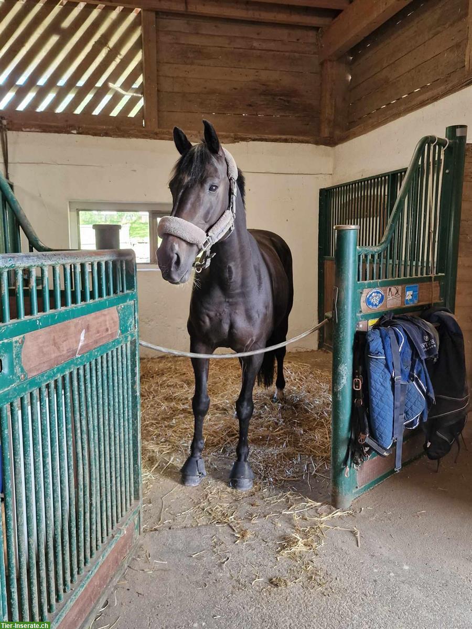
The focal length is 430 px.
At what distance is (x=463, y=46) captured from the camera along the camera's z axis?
2932 millimetres

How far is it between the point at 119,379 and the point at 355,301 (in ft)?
3.31

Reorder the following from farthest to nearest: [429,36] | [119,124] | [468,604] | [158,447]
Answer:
[119,124] > [429,36] > [158,447] > [468,604]

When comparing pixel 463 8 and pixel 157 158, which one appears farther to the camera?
pixel 157 158

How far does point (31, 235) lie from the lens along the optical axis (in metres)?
2.09

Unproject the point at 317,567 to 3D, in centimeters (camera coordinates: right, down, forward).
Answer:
(29, 89, 151)

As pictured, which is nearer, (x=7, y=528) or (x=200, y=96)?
(x=7, y=528)

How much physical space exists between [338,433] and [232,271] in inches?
33.5

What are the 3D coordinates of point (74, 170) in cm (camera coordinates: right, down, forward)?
(-154, -137, 409)

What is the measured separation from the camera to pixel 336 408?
187cm

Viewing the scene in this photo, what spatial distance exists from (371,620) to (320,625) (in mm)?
157

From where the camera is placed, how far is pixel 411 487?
6.74ft

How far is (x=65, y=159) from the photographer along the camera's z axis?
4066 mm

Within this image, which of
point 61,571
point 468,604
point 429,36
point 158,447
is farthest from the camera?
point 429,36

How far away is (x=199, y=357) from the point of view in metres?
1.97

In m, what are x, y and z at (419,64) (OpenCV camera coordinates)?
(1.46, -2.00, 3.44)

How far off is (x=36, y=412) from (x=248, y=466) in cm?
133

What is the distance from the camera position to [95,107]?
13.8 feet

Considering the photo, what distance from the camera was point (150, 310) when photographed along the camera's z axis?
14.6 feet

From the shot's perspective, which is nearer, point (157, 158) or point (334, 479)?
point (334, 479)

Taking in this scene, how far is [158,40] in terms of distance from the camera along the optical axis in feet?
13.9

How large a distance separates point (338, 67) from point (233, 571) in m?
4.78

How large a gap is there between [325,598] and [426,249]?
6.92 ft
